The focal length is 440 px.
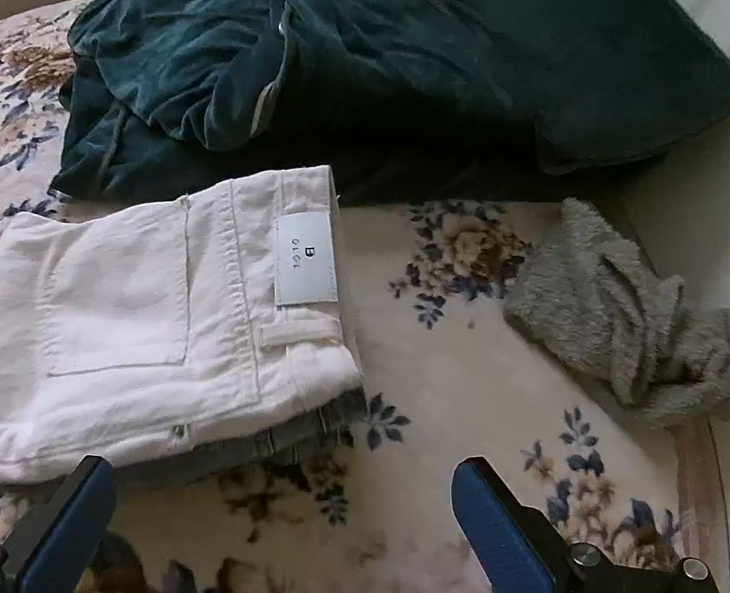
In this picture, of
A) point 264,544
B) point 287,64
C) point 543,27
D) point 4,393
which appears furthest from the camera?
point 543,27

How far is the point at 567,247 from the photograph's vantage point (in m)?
0.544

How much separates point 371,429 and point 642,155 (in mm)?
518

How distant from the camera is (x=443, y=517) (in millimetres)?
382

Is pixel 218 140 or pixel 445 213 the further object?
pixel 445 213

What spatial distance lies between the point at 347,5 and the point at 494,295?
423 millimetres

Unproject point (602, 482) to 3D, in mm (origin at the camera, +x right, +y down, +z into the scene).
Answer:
(298, 210, 439)

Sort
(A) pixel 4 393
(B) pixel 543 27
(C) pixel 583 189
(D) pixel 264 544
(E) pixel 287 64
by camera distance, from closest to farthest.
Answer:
(A) pixel 4 393 < (D) pixel 264 544 < (E) pixel 287 64 < (B) pixel 543 27 < (C) pixel 583 189

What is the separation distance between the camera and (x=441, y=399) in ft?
1.469

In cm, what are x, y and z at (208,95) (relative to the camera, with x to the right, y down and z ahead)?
(-16.6, -23.2, 43.5)

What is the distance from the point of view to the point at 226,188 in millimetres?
307

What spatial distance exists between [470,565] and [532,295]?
1.061 feet

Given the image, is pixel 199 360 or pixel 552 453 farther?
pixel 552 453

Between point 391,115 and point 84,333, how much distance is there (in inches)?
15.26

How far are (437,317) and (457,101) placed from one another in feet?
0.844

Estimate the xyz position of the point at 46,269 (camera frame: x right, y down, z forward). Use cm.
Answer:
(-25.4, -2.7, 28.5)

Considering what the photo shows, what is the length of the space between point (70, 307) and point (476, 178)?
50.1 centimetres

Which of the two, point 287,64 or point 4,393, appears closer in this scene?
point 4,393

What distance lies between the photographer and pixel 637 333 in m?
0.440

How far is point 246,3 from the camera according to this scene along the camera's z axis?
507 mm

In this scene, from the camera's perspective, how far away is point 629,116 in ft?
1.566

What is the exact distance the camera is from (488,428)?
0.443 meters

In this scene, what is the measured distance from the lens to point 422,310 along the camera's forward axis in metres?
0.500
